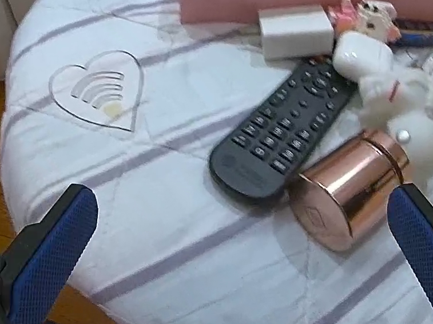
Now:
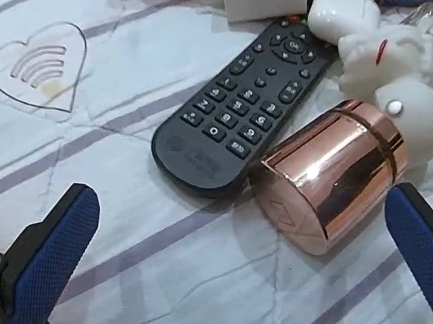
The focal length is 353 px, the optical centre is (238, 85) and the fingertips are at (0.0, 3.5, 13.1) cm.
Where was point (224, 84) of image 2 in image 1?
[266, 113]
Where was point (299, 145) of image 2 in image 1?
[329, 163]
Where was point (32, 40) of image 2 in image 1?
[90, 65]
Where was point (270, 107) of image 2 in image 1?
[303, 133]
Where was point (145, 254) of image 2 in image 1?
[202, 250]
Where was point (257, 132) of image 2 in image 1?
[294, 153]
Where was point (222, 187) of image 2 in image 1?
[268, 196]
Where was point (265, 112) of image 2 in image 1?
[299, 137]
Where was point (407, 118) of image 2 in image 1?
[413, 145]
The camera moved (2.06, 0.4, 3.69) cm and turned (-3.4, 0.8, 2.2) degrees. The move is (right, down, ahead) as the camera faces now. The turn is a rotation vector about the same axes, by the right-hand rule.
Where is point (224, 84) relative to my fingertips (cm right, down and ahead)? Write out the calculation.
Same point in image 1: (266, 113)
Lens distortion: small
Corrected for the turn = (266, 113) rotated by (3.4, -0.8, -2.2) degrees = (262, 91)
Disparity in x = 262 - 224 = 38 px
Pixels from centre = 262 - 238 = 24 px
Depth = (focal length * move right - pixels from centre * move ahead) / disparity = (353 * 2.06 - 24 * 3.69) / 38 = (727.18 - 88.56) / 38 = 638.62 / 38 = 16.8 cm
Right of the camera = (x - centre x) * depth / focal length = (224 - 238) * 16.8 / 353 = -0.7 cm
Down from the camera = (y - centre y) * depth / focal length = (84 - 85) * 16.8 / 353 = 0.0 cm
From the fingertips = (right, down, depth) - fingertips = (-0.7, 0.0, 16.8) - (0.0, 3.5, 13.1) = (-0.7, -3.5, 3.7) cm
Would closing now pinch that exact spot? no
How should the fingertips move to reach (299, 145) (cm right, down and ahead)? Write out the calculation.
Same point in image 1: (329, 163)
Lens distortion: too large to triangulate
Estimated depth ~ 13.0 cm
Right of the camera = (x - centre x) * depth / focal length = (299 - 238) * 13.0 / 353 = 2.2 cm
Down from the camera = (y - centre y) * depth / focal length = (145 - 85) * 13.0 / 353 = 2.2 cm
From the fingertips = (right, down, depth) - fingertips = (2.2, 2.2, 13.0) - (0.0, 3.5, 13.1) = (2.2, -1.3, -0.1) cm
Would closing now pinch that exact spot? maybe
